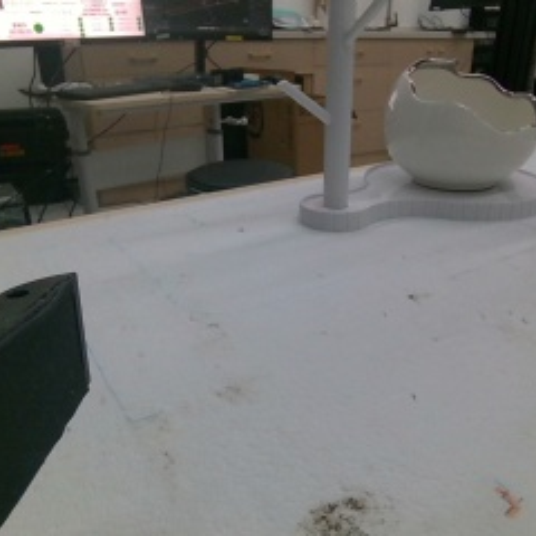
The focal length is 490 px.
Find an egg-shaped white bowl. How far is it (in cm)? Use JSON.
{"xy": [463, 126], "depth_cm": 38.4}
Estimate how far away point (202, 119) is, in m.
2.04
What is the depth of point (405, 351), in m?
0.23
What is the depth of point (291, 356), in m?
0.23
